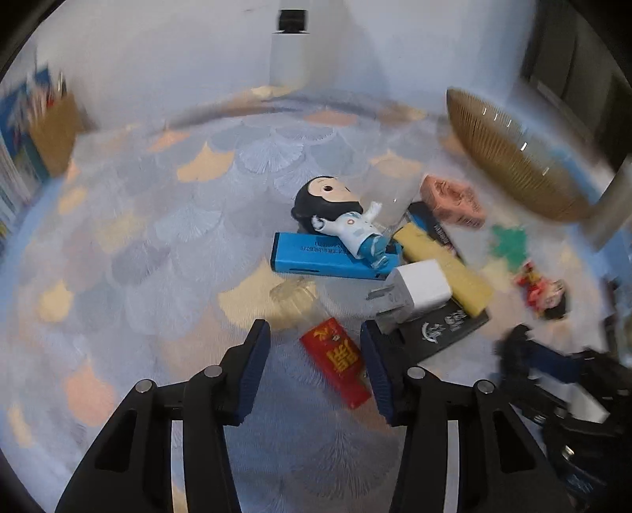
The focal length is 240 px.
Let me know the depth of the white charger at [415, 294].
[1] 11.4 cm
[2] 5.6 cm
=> [1]
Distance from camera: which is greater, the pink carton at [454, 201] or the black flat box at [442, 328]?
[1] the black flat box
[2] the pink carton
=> [2]
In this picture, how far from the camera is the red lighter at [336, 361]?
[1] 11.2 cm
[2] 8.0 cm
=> [1]
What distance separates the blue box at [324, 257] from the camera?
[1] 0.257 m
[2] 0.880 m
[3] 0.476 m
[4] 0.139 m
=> [4]
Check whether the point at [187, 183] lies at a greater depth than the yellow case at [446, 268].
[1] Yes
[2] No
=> [1]
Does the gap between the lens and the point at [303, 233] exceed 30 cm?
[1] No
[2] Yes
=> [1]
